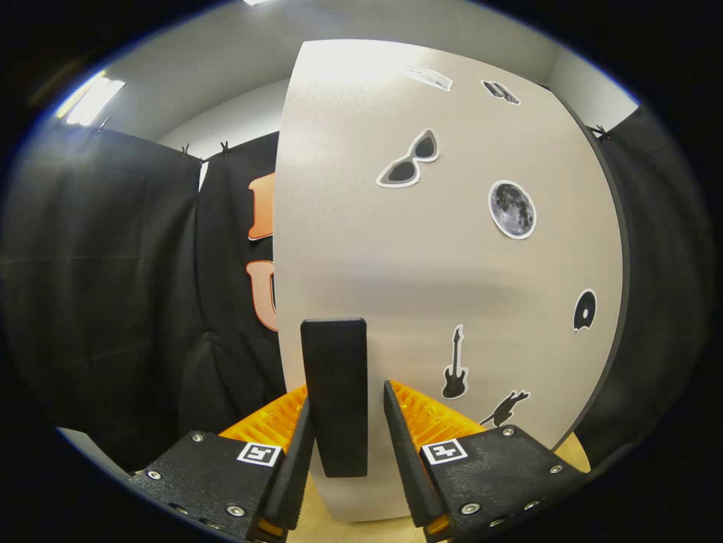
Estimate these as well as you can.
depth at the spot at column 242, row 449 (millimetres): 56
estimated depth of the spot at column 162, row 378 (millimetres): 639
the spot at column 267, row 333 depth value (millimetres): 807
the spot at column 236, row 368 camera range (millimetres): 840
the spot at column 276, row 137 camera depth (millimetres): 800
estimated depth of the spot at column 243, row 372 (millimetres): 833
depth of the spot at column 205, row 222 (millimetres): 888
